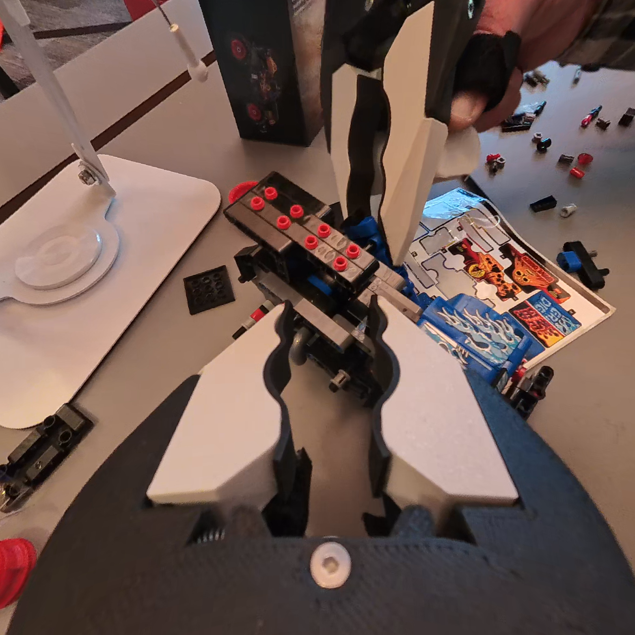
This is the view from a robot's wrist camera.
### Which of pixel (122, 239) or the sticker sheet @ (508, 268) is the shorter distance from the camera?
the sticker sheet @ (508, 268)

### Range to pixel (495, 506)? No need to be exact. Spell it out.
six centimetres

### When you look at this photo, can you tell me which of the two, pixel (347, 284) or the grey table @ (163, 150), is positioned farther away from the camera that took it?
the grey table @ (163, 150)

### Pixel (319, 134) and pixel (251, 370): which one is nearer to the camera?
pixel (251, 370)

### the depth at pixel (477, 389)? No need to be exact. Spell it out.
eight centimetres

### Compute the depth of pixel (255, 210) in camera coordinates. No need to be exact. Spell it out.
fifteen centimetres

